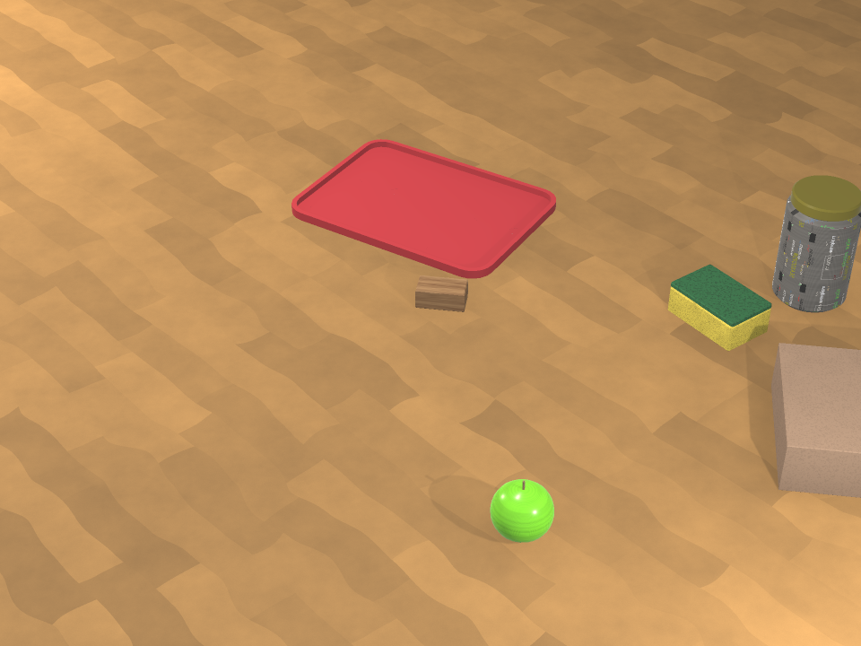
**Question:** What's the camera's distance to the sponge at column 719, row 307? Report lengths in metres. Answer in JSON.
**Answer:** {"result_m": 1.68}

**Question:** Quick check: how far is the spot at pixel column 214, row 62 from the tray at column 425, row 207? Report lengths in metres. Answer in JSON.
**Answer:** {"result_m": 0.52}

**Question:** Figure out whether the spot at pixel column 379, row 140 or the block at column 441, row 293 is nearer the camera. Answer in JSON.
**Answer:** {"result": "block at column 441, row 293"}

**Question:** For this image, determine the depth of the tray at column 425, row 207. Report lengths in metres. Answer in JSON.
**Answer:** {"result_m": 1.91}

**Question:** does the spot at pixel column 214, row 62 sit closer to the lens than the spot at pixel column 106, row 228 does
Answer in JSON.
**Answer:** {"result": false}

**Question:** Determine whether the jar at column 818, row 243 is located at a distance greater than 3.8 meters from the camera. Answer in JSON.
**Answer:** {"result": false}

**Question:** Need depth of the spot at pixel column 447, row 165 from the camera. Report lengths in metres. Answer in JSON.
**Answer:** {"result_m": 2.00}

**Question:** From where this photo was taken, how far away is the spot at pixel column 656, row 109? Report lengths in metres. Answer in JSON.
**Answer:** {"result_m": 2.13}

